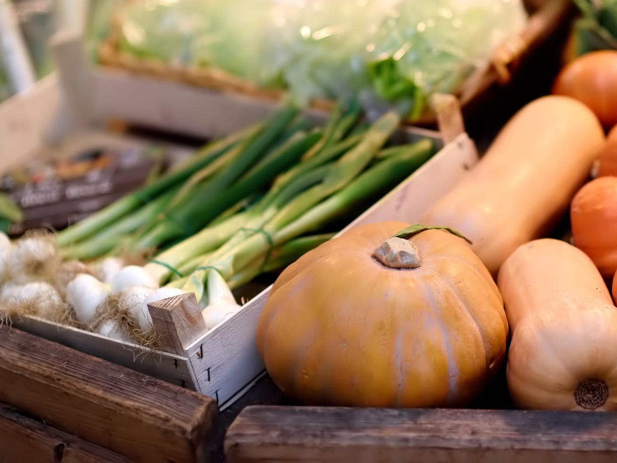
Question: Of the butternut squash at <523, 178> and pixel <177, 358>, which one is farther from the camera?
Answer: The butternut squash at <523, 178>

Question: Depth reading at the large orange pumpkin at <384, 322>? Report lengths in cm. No need to be exact. Don't use digits.
Answer: Eighty centimetres

Question: Please tell me the depth of pixel <306, 320> as seen from the camera. Report lengths in cm. No need to be exact. Don't use digits.
Answer: Eighty-two centimetres

